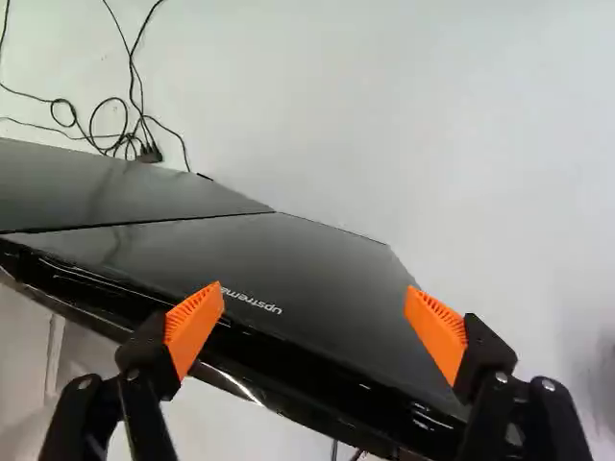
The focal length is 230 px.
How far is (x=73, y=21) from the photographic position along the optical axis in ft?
3.394

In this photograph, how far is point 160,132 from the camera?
3.342 feet

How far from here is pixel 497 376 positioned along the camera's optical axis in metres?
0.104

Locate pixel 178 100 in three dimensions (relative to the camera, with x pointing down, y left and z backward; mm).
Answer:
(-605, 599, -985)

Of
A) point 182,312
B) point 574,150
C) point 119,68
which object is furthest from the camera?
point 119,68

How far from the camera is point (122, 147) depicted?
1.060m

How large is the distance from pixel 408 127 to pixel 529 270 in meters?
0.677

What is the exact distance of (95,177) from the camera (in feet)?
1.413

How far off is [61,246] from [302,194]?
0.768m

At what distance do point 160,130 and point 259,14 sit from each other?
62.6cm

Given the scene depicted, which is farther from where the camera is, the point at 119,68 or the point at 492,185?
the point at 119,68

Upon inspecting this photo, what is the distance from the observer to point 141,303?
20.1cm

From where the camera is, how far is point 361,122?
0.861 m

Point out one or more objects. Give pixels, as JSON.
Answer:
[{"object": "tangled cord", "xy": [134, 131]}]

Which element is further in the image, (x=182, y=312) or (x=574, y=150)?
(x=574, y=150)

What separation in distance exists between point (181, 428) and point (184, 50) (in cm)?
184.6

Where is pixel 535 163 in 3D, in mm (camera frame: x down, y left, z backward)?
(-263, -751, -774)

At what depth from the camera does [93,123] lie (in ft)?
3.537
